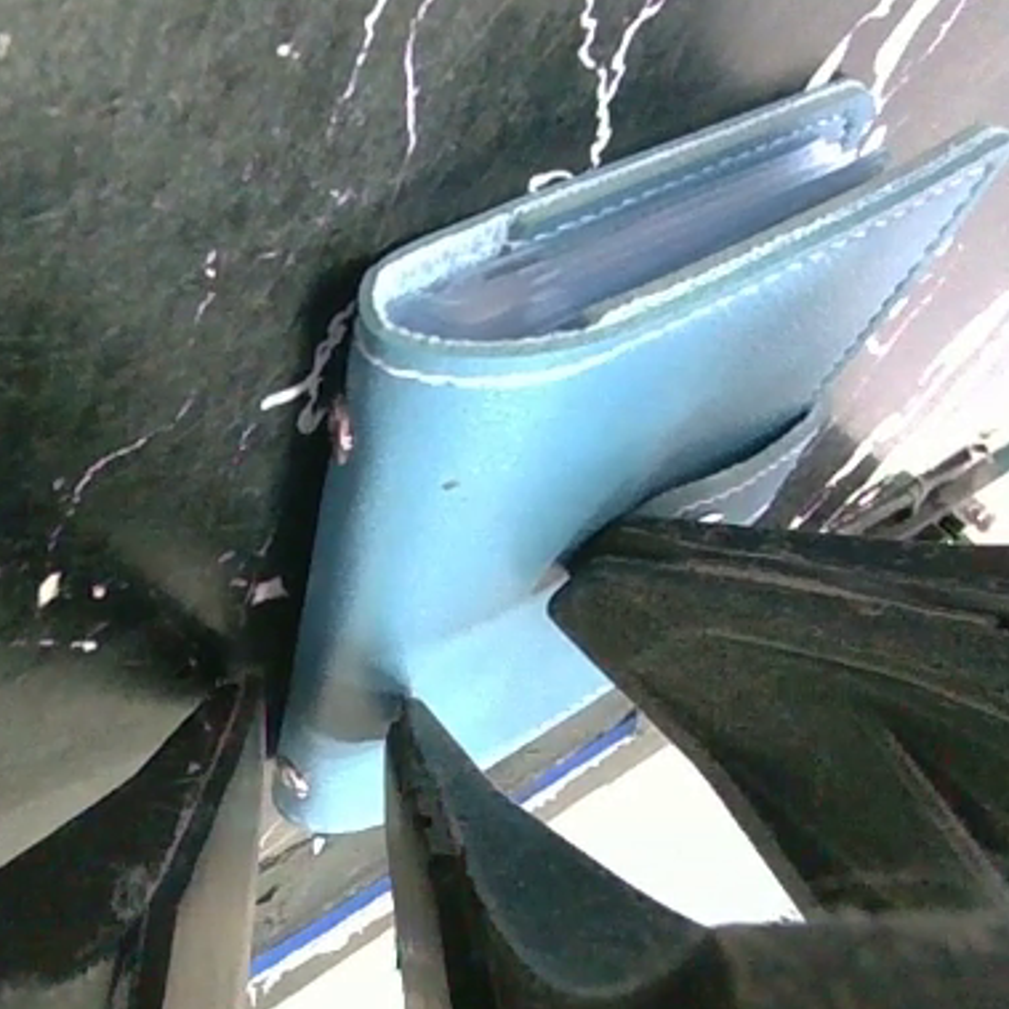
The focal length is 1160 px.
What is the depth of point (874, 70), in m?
0.134
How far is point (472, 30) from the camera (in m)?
0.086
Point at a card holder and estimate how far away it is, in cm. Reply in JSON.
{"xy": [608, 336], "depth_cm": 10.0}
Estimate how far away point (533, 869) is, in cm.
8.6
